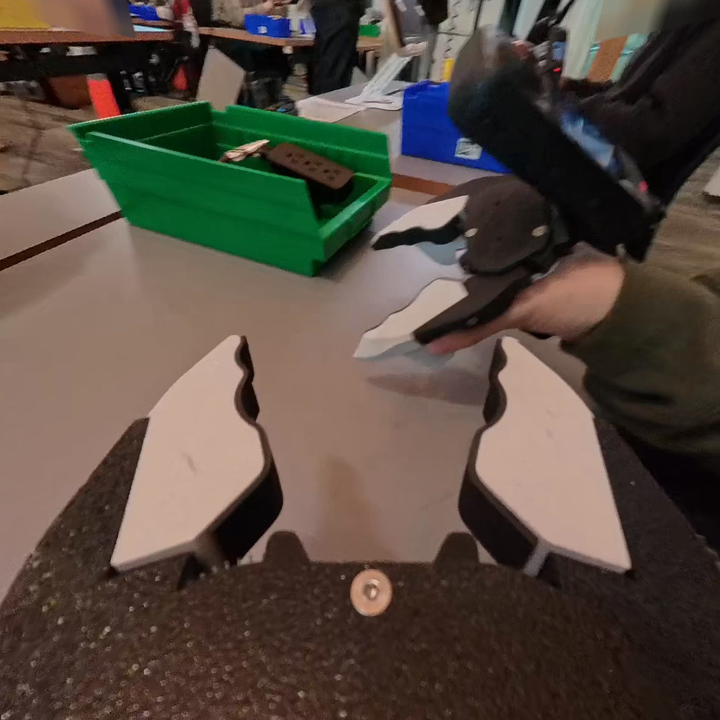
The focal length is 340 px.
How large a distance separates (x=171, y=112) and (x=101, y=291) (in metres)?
0.281

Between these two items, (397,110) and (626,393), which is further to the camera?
(397,110)

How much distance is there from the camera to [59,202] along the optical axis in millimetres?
470

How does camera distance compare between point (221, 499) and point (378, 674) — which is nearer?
point (378, 674)

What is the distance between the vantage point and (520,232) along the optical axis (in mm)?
181

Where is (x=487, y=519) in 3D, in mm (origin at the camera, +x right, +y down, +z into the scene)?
(27, 33, 68)

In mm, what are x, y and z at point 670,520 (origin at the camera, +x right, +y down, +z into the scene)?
(58, 30, 60)

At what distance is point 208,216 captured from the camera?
0.370 m

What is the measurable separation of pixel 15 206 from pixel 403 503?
23.88 inches

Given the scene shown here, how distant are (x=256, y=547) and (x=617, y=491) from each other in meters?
0.177

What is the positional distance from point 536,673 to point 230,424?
7.2 cm

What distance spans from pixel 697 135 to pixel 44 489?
1156mm

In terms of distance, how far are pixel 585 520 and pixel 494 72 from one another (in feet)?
0.478

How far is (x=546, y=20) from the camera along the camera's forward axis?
200.6cm

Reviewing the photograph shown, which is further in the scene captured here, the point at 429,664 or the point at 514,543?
the point at 514,543

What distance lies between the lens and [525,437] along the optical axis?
0.078 meters

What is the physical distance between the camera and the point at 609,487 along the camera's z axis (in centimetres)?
6.6

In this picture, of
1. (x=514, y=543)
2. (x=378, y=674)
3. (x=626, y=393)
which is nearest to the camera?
(x=378, y=674)

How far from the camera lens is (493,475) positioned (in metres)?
0.069

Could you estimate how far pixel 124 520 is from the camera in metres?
0.064

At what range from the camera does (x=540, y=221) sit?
0.176m

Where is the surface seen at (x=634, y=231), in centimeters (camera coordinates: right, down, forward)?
(13.9, -6.5, 16.4)

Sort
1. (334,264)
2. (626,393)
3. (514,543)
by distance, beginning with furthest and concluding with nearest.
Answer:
(334,264) → (626,393) → (514,543)
